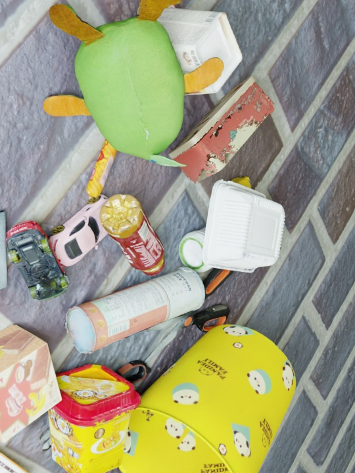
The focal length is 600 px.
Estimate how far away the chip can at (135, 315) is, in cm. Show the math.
Opposite edges: (70, 334), (202, 281)
Real span across the line of sight ≈ 20.9 cm
Apparent span = sqrt((202 - 70)^2 + (334 - 281)^2) = 142 px
Distance = focal length * real span / apparent span = 600 * 20.9 / 142 = 88.3 cm
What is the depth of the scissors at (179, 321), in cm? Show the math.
Opposite edges: (225, 269), (143, 361)
Real span across the line of sight ≈ 21.0 cm
Apparent span = sqrt((225 - 143)^2 + (361 - 269)^2) = 123 px
Distance = focal length * real span / apparent span = 600 * 21.0 / 123 = 102.4 cm
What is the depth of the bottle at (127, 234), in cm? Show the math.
Opposite edges: (111, 196), (154, 275)
Real span across the line of sight ≈ 12.7 cm
Apparent span = sqrt((154 - 111)^2 + (275 - 196)^2) = 90 px
Distance = focal length * real span / apparent span = 600 * 12.7 / 90 = 84.7 cm
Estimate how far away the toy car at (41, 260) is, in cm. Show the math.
Opposite edges: (17, 224), (53, 297)
Real span across the line of sight ≈ 10.3 cm
Apparent span = sqrt((53 - 17)^2 + (297 - 224)^2) = 81 px
Distance = focal length * real span / apparent span = 600 * 10.3 / 81 = 76.3 cm
